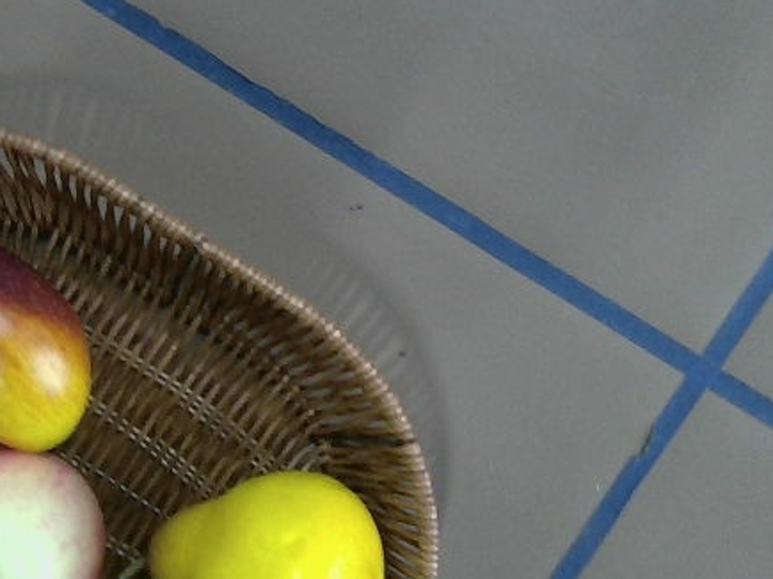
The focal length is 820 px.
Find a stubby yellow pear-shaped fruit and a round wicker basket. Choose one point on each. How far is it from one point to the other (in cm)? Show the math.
Stubby yellow pear-shaped fruit: pixel (283, 553), depth ≈ 27.4 cm
Round wicker basket: pixel (226, 382), depth ≈ 33.6 cm
Difference in the image plane ≈ 5.1 cm
Depth difference = 33.6 - 27.4 = 6.2 cm
Distance = √(difference in the image plane² + depth difference²) = √(5.1² + 6.2²) = 8.0 cm
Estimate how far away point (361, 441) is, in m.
0.319
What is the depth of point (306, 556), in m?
0.275
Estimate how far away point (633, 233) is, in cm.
33.9
